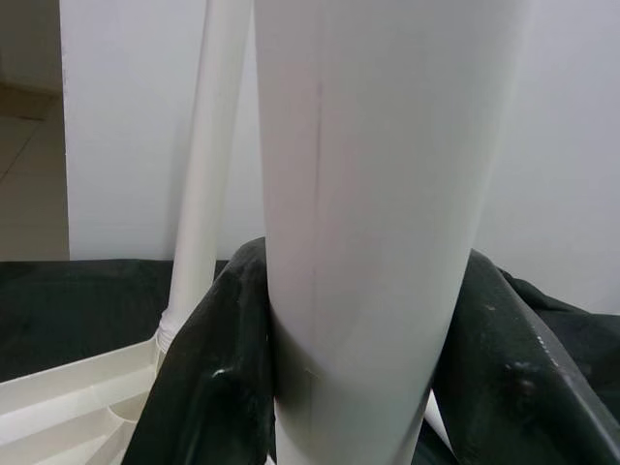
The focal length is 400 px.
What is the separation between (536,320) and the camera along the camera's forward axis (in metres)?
0.06

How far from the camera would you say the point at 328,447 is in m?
0.07

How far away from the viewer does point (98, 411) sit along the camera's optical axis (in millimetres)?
324

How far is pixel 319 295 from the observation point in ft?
0.19

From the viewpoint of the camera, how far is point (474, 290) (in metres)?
0.07

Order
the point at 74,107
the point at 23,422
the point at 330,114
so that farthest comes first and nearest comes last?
1. the point at 74,107
2. the point at 23,422
3. the point at 330,114

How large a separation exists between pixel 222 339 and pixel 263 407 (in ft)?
0.04

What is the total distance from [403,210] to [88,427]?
0.37 metres

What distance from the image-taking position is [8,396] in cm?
30.2

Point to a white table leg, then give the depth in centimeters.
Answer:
(378,194), 5.2 centimeters

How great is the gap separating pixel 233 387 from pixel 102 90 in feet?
1.69

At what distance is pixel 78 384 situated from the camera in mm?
337

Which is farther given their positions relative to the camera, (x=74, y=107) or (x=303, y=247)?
(x=74, y=107)

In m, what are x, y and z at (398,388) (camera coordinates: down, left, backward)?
(0.027, -0.014, -0.066)

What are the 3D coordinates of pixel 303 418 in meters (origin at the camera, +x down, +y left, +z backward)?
(0.035, 0.002, -0.072)

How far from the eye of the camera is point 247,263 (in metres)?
0.07

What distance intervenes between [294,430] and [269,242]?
40mm

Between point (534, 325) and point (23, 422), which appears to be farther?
point (23, 422)
